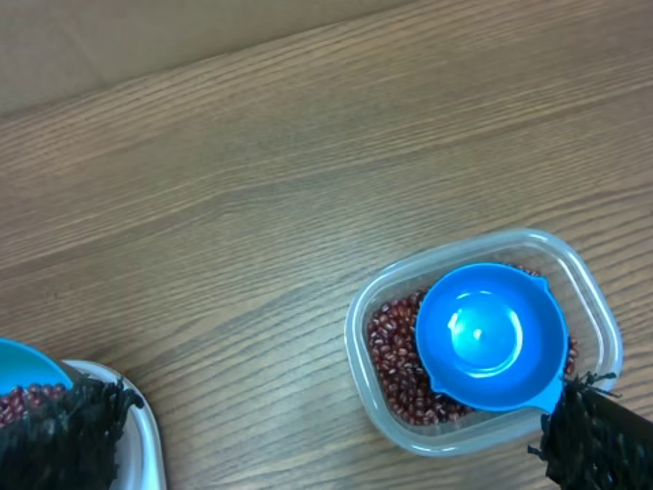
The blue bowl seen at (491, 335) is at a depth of 290 millimeters.
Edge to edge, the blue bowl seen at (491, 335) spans 87 millimeters.
